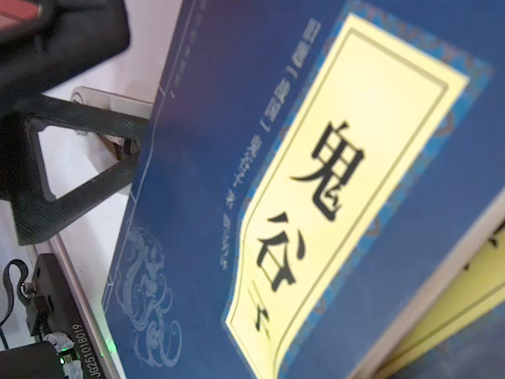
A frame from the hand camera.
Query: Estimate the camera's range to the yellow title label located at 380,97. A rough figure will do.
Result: Maybe 8 cm.
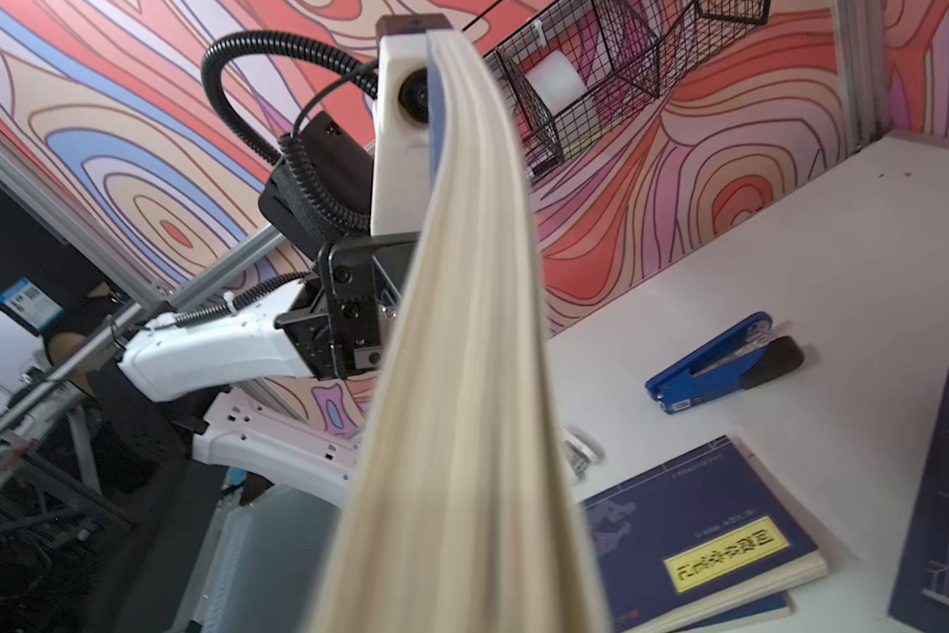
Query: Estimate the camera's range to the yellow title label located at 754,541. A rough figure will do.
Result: Maybe 38 cm.
